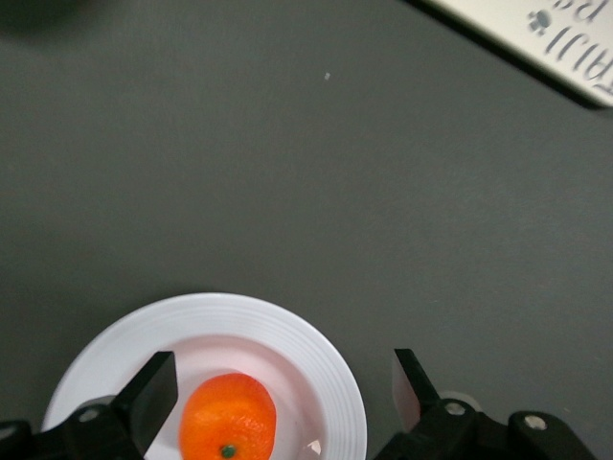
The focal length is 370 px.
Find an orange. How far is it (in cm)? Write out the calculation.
Pixel: (228, 419)
Endpoints: (182, 416), (275, 416)
Size in pixels = 275 - 182 = 93 px
Actual size ≈ 5.9 cm
Distance = focal length * actual size / size in pixels = 370 * 5.9 / 93 = 23.5 cm
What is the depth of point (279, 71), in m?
0.281
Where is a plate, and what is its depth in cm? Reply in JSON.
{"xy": [217, 334], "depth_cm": 26.1}
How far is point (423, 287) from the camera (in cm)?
30.1
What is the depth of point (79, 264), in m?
0.271
